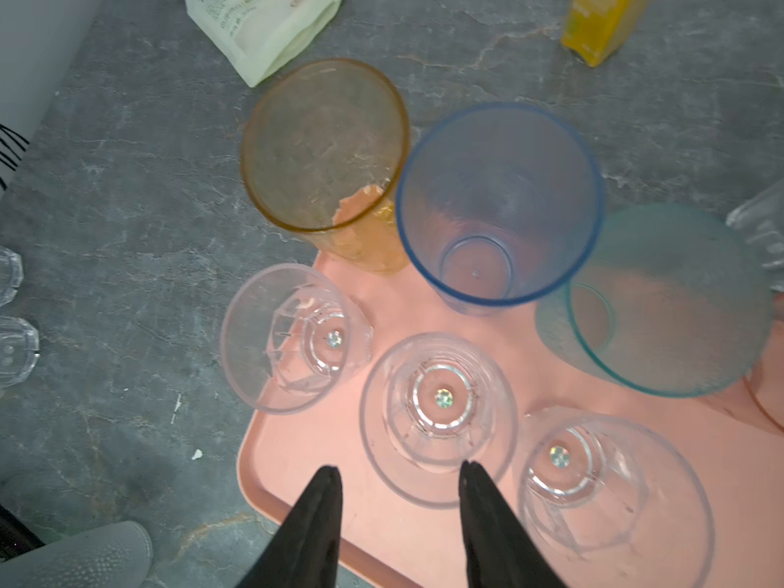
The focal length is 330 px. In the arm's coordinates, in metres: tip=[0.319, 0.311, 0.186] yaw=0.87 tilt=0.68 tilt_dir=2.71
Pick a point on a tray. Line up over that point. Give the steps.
Tray: pixel (770, 480)
Where the gripper would land: (440, 402)
Gap right in the picture ≈ 0.213 m
Gap up in the picture ≈ -0.044 m
Picture right, in the arm's axes = (cos(yaw), sin(yaw)) = (cos(0.87), sin(0.87)) = (0.645, 0.764)
Picture up, in the arm's axes = (-sin(yaw), cos(yaw)) = (-0.764, 0.645)
Move = gap right × picture right + gap up × picture up = 0.213 × (0.645, 0.764) + (-0.044) × (-0.764, 0.645) = (0.171, 0.134) m
Goal = tip + move = (0.319, 0.311) + (0.171, 0.134) = (0.490, 0.445) m
Distance to move = √(0.171² + 0.134²) = 0.217 m
Lined up before the move (within 0.02 m)? 0.217 ≥ 0.02, so no
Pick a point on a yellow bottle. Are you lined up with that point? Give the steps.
Yellow bottle: pixel (600, 21)
Where the gripper would land: (440, 402)
Gap right in the picture ≈ 0.130 m
Gap up in the picture ≈ 0.264 m
Picture right, in the arm's axes = (cos(yaw), sin(yaw)) = (cos(0.87), sin(0.87)) = (0.645, 0.764)
Picture up, in the arm's axes = (-sin(yaw), cos(yaw)) = (-0.764, 0.645)
Move = gap right × picture right + gap up × picture up = 0.130 × (0.645, 0.764) + 0.264 × (-0.764, 0.645) = (-0.118, 0.270) m
Goal = tip + move = (0.319, 0.311) + (-0.118, 0.270) = (0.201, 0.581) m
Distance to move = √((-0.118)² + 0.270²) = 0.295 m
Lined up (within 0.02 m)? 0.295 ≥ 0.02, so no
